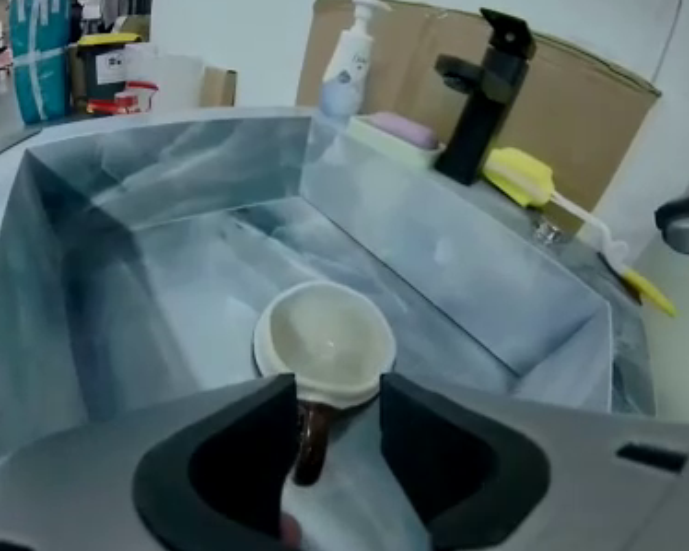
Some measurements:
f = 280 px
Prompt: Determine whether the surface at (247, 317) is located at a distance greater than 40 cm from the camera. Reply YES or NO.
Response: NO.

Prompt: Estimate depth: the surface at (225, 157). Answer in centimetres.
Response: Approximately 30.2 cm.

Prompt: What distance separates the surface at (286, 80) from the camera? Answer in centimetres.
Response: Approximately 58.1 cm.

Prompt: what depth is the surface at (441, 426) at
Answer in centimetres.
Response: Approximately 7.2 cm.

